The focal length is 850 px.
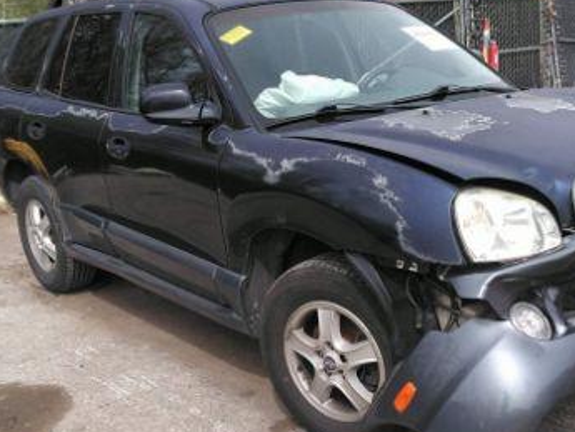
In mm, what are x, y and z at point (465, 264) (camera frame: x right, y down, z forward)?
(566, 153, 2673)

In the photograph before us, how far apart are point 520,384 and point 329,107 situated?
152 centimetres

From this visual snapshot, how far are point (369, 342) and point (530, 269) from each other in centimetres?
67

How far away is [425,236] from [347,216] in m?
0.35

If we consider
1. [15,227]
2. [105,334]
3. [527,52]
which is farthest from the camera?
[527,52]

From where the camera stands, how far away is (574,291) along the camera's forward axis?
9.15ft

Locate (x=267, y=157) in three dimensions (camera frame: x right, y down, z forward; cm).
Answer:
(-8, -23, 337)

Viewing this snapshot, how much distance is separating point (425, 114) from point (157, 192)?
1366 millimetres

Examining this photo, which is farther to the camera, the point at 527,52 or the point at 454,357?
the point at 527,52

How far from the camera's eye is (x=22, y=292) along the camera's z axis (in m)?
5.75

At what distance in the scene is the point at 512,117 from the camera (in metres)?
3.39

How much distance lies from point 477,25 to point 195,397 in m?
9.73

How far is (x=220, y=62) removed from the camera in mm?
3741

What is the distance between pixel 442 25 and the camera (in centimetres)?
1224

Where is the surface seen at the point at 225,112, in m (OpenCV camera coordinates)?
(-0.26, -0.44, 3.65)

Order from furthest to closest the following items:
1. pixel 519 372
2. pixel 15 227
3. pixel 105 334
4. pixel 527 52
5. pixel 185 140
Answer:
pixel 527 52, pixel 15 227, pixel 105 334, pixel 185 140, pixel 519 372

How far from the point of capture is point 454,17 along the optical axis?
12269 millimetres

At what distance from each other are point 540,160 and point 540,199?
17 cm

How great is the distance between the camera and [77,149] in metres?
4.73

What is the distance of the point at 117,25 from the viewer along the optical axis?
4531 millimetres

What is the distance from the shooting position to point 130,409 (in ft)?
12.7

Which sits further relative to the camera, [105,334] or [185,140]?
[105,334]

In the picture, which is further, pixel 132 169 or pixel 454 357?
pixel 132 169
